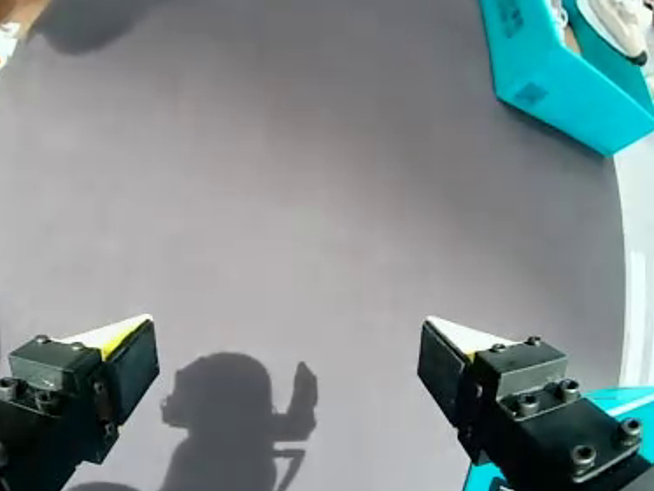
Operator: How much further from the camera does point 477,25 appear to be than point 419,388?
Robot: The front-to-back separation from point 419,388 back to point 477,25 is 14.4 cm.
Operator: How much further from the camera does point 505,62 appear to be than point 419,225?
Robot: The front-to-back separation from point 419,225 back to point 505,62 is 6.0 cm.
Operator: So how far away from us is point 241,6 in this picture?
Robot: Point 241,6 is at a depth of 37.9 cm.
